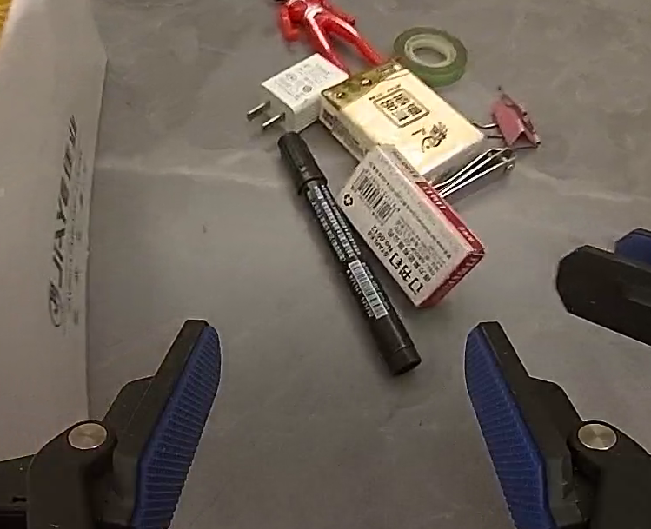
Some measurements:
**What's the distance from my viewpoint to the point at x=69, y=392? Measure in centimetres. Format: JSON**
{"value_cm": 19.4}

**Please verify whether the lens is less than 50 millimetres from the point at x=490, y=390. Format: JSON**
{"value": false}

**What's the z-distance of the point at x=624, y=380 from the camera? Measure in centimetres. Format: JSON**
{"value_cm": 22.4}

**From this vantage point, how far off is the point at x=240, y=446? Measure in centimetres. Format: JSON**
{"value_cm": 21.1}

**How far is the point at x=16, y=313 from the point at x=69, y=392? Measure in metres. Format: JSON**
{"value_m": 0.054}

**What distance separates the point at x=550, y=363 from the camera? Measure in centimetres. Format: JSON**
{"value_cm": 23.0}

